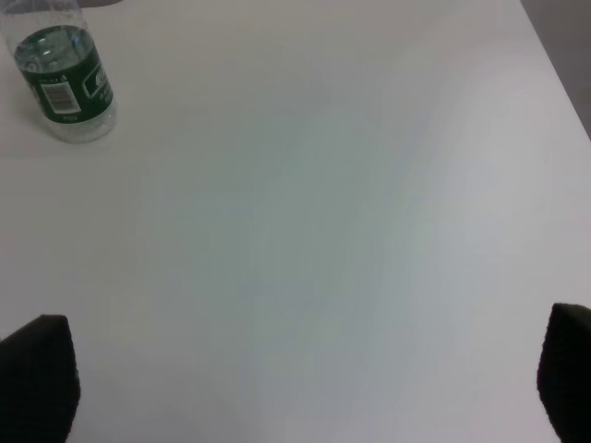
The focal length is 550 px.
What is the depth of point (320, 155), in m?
0.435
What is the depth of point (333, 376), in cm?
32.5
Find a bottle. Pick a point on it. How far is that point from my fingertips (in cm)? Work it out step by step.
Where the fingertips would meet: pixel (315, 367), depth ≈ 12.0 cm
Bottle: pixel (50, 43), depth ≈ 38.8 cm
Forward = object depth − fingertip depth = 38.8 − 12.0 = 26.8 cm
Right of the fingertips ≈ -17.3 cm
Down from the fingertips ≈ -15.6 cm
Distance = √(forward² + right² + down²) = √(26.8² + (-17.3)² + (-15.6)²) = 35.5 cm
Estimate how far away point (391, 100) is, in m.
0.472
